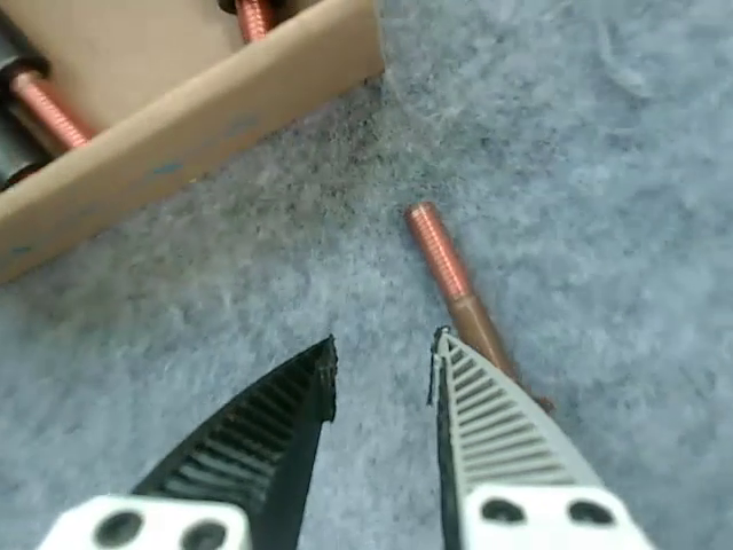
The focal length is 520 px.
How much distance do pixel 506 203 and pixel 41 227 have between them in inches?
4.85

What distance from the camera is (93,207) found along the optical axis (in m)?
0.14

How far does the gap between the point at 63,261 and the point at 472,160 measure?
133 mm

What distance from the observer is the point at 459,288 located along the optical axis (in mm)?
144

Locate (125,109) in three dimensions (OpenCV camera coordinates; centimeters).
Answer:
(-7.3, -5.0, 15.7)

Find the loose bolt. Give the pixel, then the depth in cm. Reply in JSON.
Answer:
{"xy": [452, 288], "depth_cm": 14.5}

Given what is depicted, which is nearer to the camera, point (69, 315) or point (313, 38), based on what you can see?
point (313, 38)

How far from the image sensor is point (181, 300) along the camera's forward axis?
0.16m

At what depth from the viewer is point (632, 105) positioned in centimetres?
13.9

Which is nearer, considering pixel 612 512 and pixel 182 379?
pixel 612 512

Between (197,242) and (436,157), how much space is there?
0.08m

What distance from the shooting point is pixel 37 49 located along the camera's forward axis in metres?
0.15

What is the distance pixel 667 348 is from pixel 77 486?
7.63 inches

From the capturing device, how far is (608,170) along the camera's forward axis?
14.2 cm

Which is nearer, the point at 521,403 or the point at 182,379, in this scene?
the point at 521,403

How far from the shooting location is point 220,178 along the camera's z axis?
0.16 metres

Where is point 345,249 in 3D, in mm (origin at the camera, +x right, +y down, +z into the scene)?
(-6, -8, 155)

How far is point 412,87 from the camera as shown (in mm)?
147
